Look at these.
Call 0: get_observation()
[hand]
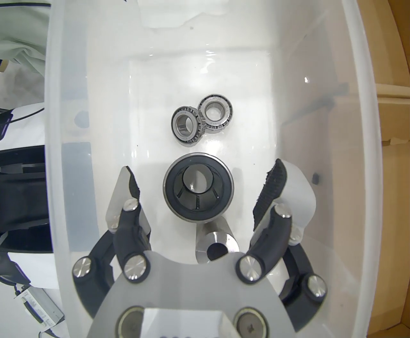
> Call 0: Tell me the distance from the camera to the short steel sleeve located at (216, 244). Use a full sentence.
The estimated depth of the short steel sleeve located at (216, 244) from the camera is 129 millimetres.
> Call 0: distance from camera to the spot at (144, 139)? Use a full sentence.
By my estimate, the spot at (144, 139) is 179 millimetres from the camera.
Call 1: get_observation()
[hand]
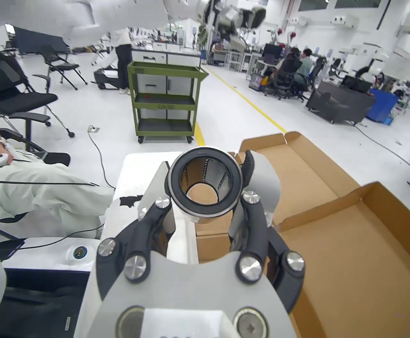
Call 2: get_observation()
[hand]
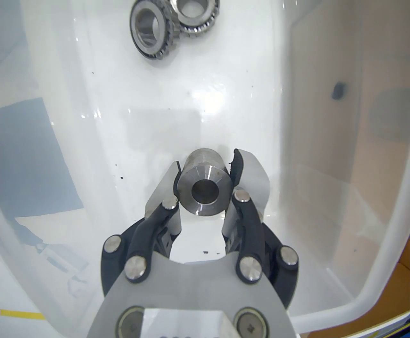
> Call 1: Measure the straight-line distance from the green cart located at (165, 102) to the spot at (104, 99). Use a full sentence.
The Euclidean distance from the green cart located at (165, 102) to the spot at (104, 99) measures 1719 millimetres.
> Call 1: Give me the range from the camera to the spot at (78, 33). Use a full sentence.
The camera is separated from the spot at (78, 33) by 381 millimetres.
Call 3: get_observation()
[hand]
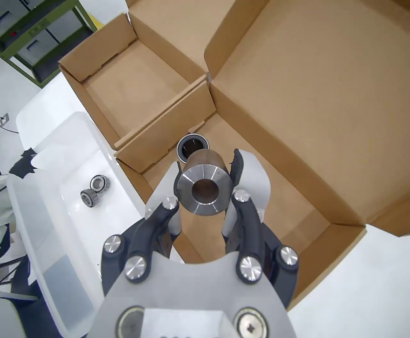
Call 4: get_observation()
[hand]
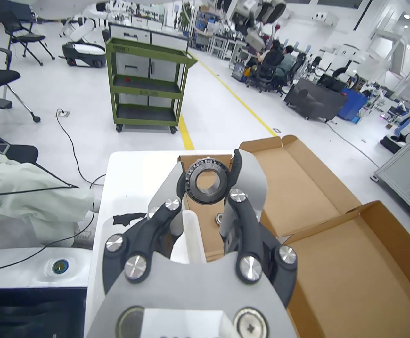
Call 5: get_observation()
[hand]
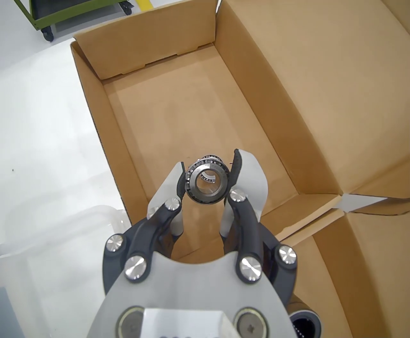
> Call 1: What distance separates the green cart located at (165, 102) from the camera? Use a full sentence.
From where the picture was taken, the green cart located at (165, 102) is about 1569 millimetres away.
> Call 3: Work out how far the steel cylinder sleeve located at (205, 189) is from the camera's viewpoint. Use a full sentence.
The distance between the lens and the steel cylinder sleeve located at (205, 189) is 103 millimetres.
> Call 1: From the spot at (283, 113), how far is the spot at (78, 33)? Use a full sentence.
In the real scene, the spot at (283, 113) and the spot at (78, 33) are separated by 3710 millimetres, point to point.
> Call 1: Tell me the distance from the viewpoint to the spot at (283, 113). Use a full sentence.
Looking through the camera, the spot at (283, 113) is about 3294 millimetres away.
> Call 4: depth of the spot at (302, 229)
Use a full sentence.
The camera is separated from the spot at (302, 229) by 391 millimetres.
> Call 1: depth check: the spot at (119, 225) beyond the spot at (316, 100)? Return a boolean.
false
